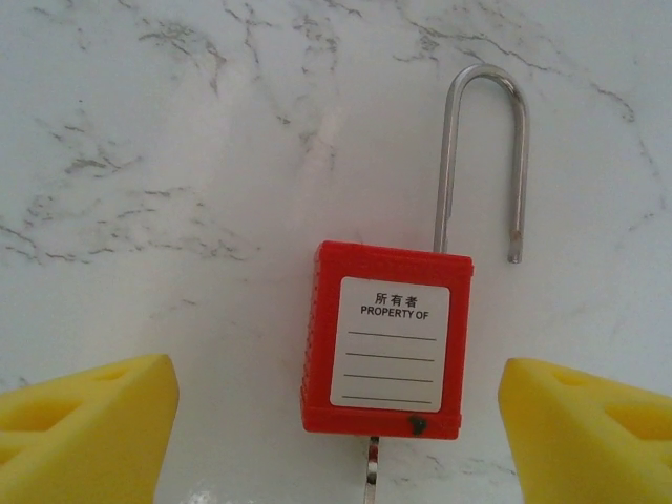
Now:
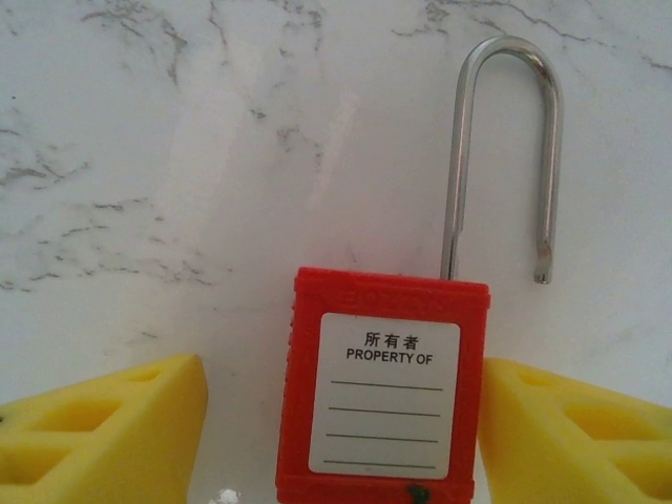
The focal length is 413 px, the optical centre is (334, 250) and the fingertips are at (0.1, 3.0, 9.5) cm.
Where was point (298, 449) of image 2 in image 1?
[322, 387]
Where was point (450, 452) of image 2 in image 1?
[443, 390]
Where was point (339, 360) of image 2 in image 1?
[355, 315]
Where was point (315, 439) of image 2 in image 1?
[335, 378]
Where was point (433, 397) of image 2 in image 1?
[428, 345]
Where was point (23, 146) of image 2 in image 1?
[87, 141]
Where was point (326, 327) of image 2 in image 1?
[344, 288]
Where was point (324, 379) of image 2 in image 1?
[343, 330]
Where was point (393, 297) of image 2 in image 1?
[398, 265]
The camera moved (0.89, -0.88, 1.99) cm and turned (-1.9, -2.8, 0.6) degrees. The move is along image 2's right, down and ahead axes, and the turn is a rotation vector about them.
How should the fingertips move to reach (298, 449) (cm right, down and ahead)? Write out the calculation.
In image 1: (322, 387)
Lens distortion: small
Without the rotation = (322, 387) rotated by (1.9, 2.8, -0.6) degrees = (344, 372)
Shift in y = 372 − 449 = -77 px
Pixels from centre = 372 − 250 = 122 px
Depth = (focal length × move down − pixels from centre × move ahead) ÷ shift = (413 × (-0.88) − 122 × 1.99) ÷ (-77) = (-363.44 − 242.78) ÷ (-77) = -606.22 ÷ (-77) = 7.9 cm
Right of the camera = (x − centre x) × depth ÷ focal length = (298 − 334) × 7.9 ÷ 413 = -0.7 cm
Down from the camera = (y − centre y) × depth ÷ focal length = (449 − 250) × 7.9 ÷ 413 = 3.8 cm
From the fingertips = (right, down, depth) − fingertips = (-0.7, 3.8, 7.9) − (0.1, 3.0, 9.5) = (-0.8, 0.8, -1.6) cm
Between the fingers? yes
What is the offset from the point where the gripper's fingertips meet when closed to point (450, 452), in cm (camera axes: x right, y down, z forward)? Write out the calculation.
In image 1: (443, 390)
Lens distortion: small
Without the rotation = (443, 390) rotated by (1.9, 2.8, -0.6) degrees = (465, 376)
Shift in y = 376 − 452 = -76 px
Pixels from centre = 376 − 250 = 126 px
Depth = (focal length × move down − pixels from centre × move ahead) ÷ shift = (413 × (-0.88) − 126 × 1.99) ÷ (-76) = (-363.44 − 250.74) ÷ (-76) = -614.18 ÷ (-76) = 8.1 cm
Right of the camera = (x − centre x) × depth ÷ focal length = (450 − 334) × 8.1 ÷ 413 = 2.3 cm
Down from the camera = (y − centre y) × depth ÷ focal length = (452 − 250) × 8.1 ÷ 413 = 4.0 cm
From the fingertips = (right, down, depth) − fingertips = (2.3, 4.0, 8.1) − (0.1, 3.0, 9.5) = (2.2, 1.0, -1.4) cm
Between the fingers? maybe
